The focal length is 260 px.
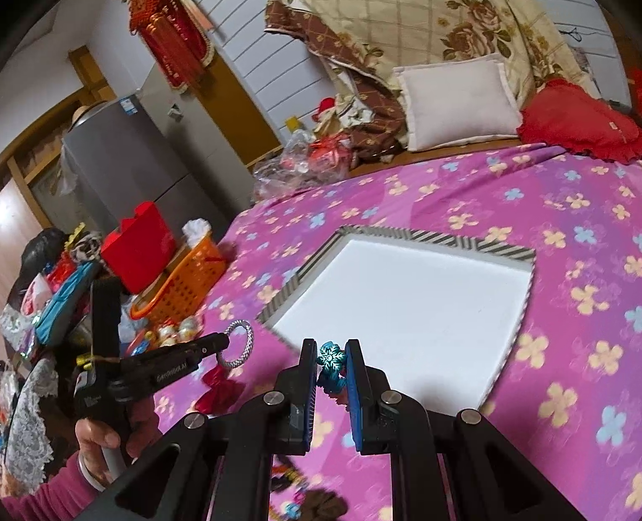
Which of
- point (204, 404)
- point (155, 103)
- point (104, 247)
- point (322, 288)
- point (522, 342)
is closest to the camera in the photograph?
point (522, 342)

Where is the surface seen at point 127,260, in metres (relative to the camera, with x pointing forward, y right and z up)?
(0.509, -0.476, 0.010)

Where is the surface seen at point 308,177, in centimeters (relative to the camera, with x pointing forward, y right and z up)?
(95.8, -4.8, 31.9)

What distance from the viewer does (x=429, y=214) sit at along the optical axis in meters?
0.412

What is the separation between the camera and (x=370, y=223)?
498 mm

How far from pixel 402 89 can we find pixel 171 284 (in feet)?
3.264

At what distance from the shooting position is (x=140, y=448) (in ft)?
0.467

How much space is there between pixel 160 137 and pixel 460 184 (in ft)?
5.132

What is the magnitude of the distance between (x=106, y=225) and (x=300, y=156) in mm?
1125

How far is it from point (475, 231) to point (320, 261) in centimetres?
26.1

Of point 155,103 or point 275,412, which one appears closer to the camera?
point 275,412

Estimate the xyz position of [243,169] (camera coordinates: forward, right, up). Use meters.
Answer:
(1.525, -0.486, 0.584)

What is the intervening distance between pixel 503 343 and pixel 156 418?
1.129 ft

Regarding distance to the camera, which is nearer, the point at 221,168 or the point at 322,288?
the point at 322,288

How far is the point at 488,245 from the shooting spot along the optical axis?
10.43 inches

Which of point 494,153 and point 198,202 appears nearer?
point 494,153

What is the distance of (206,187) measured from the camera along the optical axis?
1.752 metres

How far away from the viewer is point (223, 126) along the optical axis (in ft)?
4.325

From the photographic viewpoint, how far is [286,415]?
7.2cm

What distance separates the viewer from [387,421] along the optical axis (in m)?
0.068

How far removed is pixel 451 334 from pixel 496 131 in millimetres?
694

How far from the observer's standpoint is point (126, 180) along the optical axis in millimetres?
1055

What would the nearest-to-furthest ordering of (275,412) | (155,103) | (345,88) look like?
(275,412) → (345,88) → (155,103)
